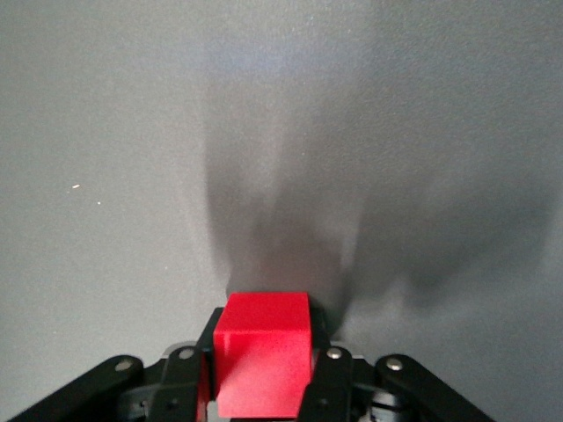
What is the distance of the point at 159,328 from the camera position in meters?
0.170

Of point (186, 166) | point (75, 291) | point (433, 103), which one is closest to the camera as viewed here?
point (433, 103)

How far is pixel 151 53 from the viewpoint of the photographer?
0.430 feet

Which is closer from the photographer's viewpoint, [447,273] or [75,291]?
[447,273]

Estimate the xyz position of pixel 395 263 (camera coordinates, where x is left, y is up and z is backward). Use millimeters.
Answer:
(-46, -21, -139)

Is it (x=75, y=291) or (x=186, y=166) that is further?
(x=75, y=291)

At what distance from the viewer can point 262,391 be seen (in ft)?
0.401

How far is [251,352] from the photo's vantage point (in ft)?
0.396

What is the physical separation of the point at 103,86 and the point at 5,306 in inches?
5.38

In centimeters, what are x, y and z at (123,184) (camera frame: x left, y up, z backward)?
(7.1, 1.2, -15.0)

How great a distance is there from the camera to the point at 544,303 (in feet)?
0.438

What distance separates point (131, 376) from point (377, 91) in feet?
0.414

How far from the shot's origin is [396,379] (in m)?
0.101

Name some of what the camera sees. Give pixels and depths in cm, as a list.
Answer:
- red cube (263, 351): 12.1 cm

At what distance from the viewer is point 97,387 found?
9.9 cm

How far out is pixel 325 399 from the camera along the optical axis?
0.087m

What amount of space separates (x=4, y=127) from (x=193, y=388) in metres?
0.146

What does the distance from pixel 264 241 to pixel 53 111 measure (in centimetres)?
10.7
